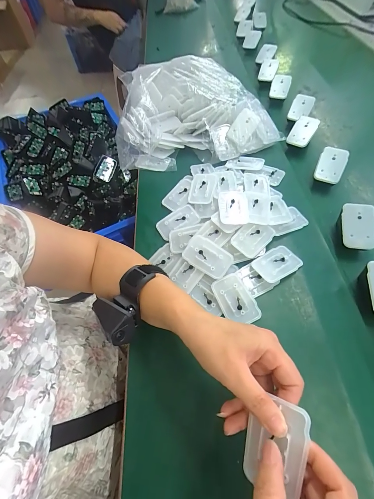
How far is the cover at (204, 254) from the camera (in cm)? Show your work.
Endpoints: (188, 243), (227, 270)
True span ≈ 7.0 cm
Apparent span = √((227 - 188)² + (270 - 243)²) = 47 px
Focal length ≈ 240 px
Distance from the camera = focal length · true span / apparent span = 240 · 7.0 / 47 = 35.7 cm
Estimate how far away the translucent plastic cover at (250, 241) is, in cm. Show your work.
Endpoints: (268, 225), (241, 253)
True span ≈ 5.7 cm
Apparent span = √((268 - 241)² + (253 - 225)²) = 39 px
Distance from the camera = focal length · true span / apparent span = 240 · 5.7 / 39 = 35.1 cm
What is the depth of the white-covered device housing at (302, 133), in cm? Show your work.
Endpoints: (311, 117), (294, 146)
True span ≈ 6.6 cm
Apparent span = √((311 - 294)² + (146 - 117)²) = 34 px
Distance from the camera = focal length · true span / apparent span = 240 · 6.6 / 34 = 46.6 cm
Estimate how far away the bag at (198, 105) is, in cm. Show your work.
Endpoints: (116, 133), (280, 133)
True span ≈ 35.5 cm
Apparent span = 280 - 116 = 164 px
Distance from the camera = focal length · true span / apparent span = 240 · 35.5 / 164 = 52.0 cm
